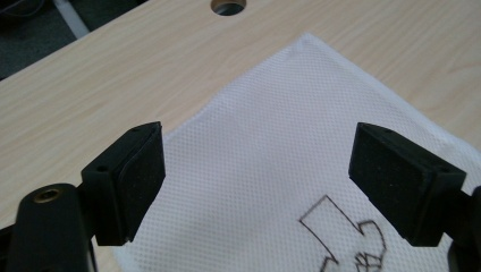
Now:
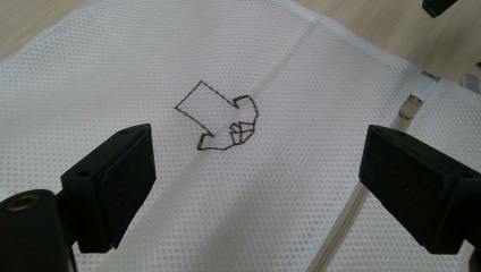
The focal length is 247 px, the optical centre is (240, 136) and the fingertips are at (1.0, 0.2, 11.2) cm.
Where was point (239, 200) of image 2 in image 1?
out of view
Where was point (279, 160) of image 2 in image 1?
out of view
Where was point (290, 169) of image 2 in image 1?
out of view
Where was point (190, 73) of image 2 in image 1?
[315, 184]
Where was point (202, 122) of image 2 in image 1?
[326, 244]
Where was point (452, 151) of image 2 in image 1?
out of view
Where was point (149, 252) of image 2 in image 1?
out of view
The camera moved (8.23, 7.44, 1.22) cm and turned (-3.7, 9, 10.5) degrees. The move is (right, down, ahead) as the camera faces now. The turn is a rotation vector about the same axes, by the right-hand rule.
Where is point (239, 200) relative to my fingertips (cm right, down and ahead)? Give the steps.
Match in image 1: out of view, so can't triangulate
Depth by eye ≈ 18.0 cm
Right of the camera = (x - centre x) · depth / focal length = (239 - 240) · 18.0 / 247 = -0.1 cm
Down from the camera = (y - centre y) · depth / focal length = (200 - 136) · 18.0 / 247 = 4.7 cm
From the fingertips = (right, down, depth) - fingertips = (-0.1, 4.7, 18.0) - (1.0, 0.2, 11.2) = (-1.1, 4.5, 6.8) cm
Between the fingers? no
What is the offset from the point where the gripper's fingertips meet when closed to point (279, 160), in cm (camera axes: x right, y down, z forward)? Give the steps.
Match in image 1: out of view, so can't triangulate
Depth by eye ≈ 19.2 cm
Right of the camera = (x - centre x) · depth / focal length = (279 - 240) · 19.2 / 247 = 3.0 cm
Down from the camera = (y - centre y) · depth / focal length = (160 - 136) · 19.2 / 247 = 1.9 cm
From the fingertips = (right, down, depth) - fingertips = (3.0, 1.9, 19.2) - (1.0, 0.2, 11.2) = (2.0, 1.7, 8.0) cm
Between the fingers? no
